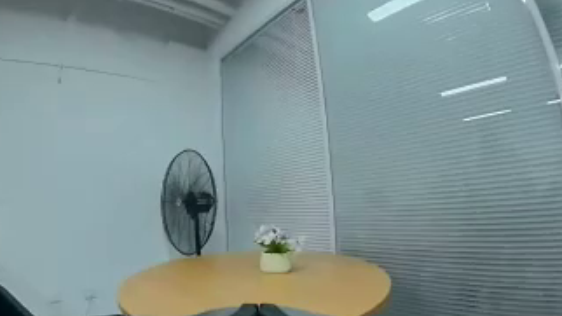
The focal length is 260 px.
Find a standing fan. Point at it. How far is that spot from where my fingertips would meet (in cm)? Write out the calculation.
Where the fingertips would meet: pixel (242, 300), depth ≈ 10.7 cm
Standing fan: pixel (191, 199), depth ≈ 189.9 cm
Forward = object depth - fingertip depth = 189.9 - 10.7 = 179.2 cm
Right of the fingertips ≈ -48.9 cm
Down from the fingertips ≈ 11.7 cm
Total distance = sqrt(forward^2 + right^2 + down^2) = sqrt(179.2^2 + (-48.9)^2 + 11.7^2) = 186.1 cm
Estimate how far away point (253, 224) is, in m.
1.910
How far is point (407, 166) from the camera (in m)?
1.083
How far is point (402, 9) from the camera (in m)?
1.061
